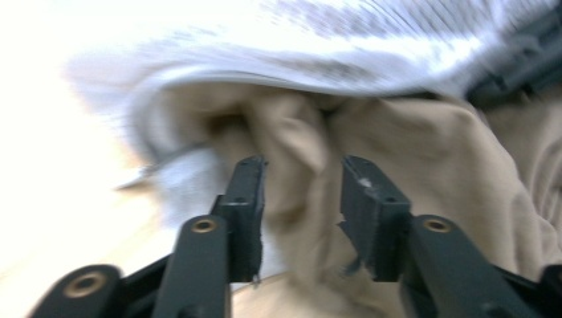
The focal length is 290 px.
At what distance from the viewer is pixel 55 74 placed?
0.673ft

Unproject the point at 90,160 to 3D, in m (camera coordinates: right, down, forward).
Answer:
(-0.115, 0.001, 0.172)

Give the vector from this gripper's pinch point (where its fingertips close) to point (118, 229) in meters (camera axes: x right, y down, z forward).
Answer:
(-0.096, 0.030, 0.039)

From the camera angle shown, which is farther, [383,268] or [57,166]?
[57,166]

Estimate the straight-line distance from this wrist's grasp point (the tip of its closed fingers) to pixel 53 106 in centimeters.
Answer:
18.3

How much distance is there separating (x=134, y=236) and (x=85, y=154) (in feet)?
0.212

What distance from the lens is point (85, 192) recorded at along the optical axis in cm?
16.1

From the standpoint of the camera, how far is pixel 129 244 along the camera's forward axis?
149 mm

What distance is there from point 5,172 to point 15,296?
7.1 centimetres

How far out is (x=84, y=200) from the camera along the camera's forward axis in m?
0.159

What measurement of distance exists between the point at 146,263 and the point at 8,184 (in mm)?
91

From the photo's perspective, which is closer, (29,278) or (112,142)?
(29,278)

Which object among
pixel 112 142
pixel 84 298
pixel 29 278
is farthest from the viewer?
pixel 112 142

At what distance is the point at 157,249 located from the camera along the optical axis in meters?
0.150

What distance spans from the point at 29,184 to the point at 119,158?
4.7cm

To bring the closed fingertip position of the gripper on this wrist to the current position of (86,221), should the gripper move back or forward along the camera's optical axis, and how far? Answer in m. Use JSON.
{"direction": "forward", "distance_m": 0.039}

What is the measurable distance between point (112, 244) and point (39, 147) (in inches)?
3.21

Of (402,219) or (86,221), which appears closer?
(402,219)

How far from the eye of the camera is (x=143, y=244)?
150 millimetres

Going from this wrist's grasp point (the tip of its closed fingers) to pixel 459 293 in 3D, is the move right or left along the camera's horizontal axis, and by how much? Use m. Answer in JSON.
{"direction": "right", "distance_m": 0.020}

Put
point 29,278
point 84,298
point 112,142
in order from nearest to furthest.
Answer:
1. point 84,298
2. point 29,278
3. point 112,142

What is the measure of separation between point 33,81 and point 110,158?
90 mm

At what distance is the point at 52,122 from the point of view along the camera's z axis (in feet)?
0.601

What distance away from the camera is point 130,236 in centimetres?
15.2

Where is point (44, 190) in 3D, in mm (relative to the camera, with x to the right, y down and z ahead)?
(-132, 17, 159)

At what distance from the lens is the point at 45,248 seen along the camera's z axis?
143 mm

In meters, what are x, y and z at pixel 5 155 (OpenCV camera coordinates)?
(-0.161, -0.002, 0.167)
